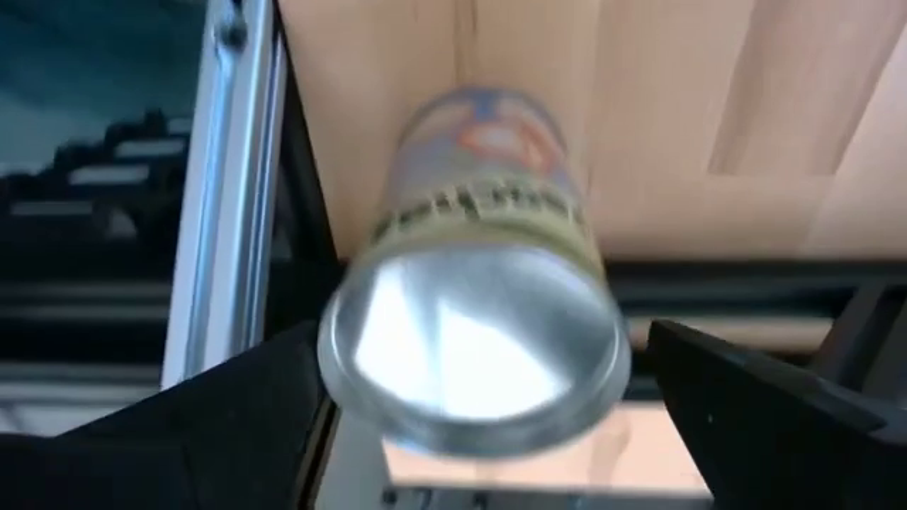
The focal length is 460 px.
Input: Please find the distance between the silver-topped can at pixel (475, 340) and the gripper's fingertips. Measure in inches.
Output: Estimated at 0.3 in.
